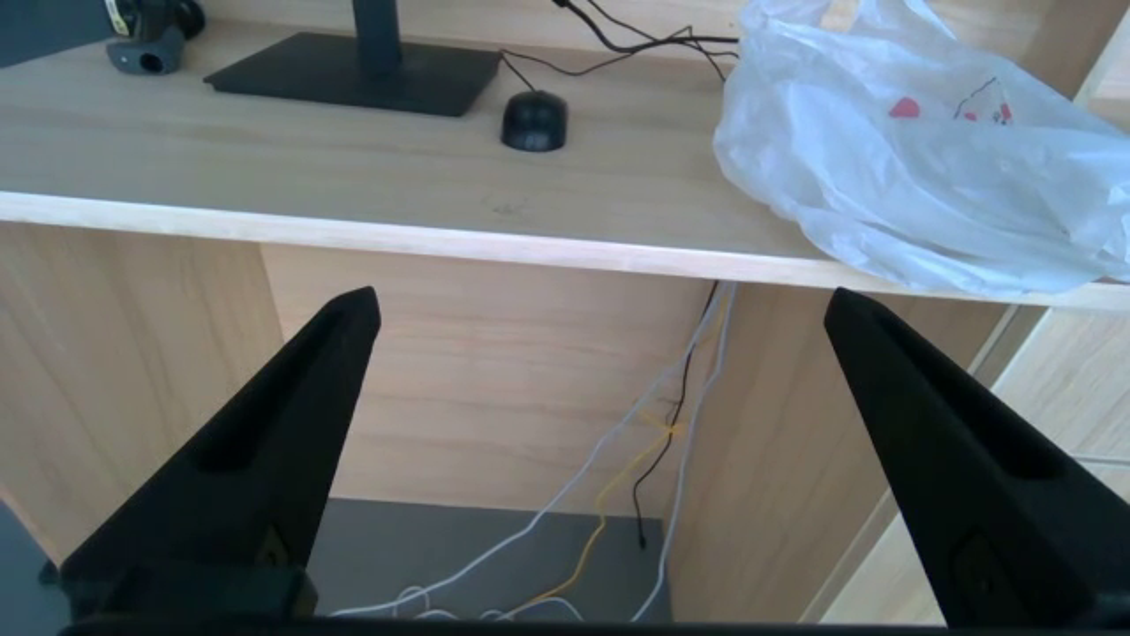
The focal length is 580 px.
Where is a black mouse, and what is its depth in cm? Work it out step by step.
Pixel: (535, 121)
Edges: (504, 121), (565, 121)
Apparent span = 565 − 504 = 61 px
Physical span ≈ 4.8 cm
Depth = focal length × physical span ÷ apparent span = 580 × 4.8 ÷ 61 = 45.6 cm
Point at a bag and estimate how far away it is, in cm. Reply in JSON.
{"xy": [943, 174], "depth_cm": 27.4}
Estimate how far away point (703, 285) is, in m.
0.879
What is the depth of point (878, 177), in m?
0.296
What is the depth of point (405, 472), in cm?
116.0
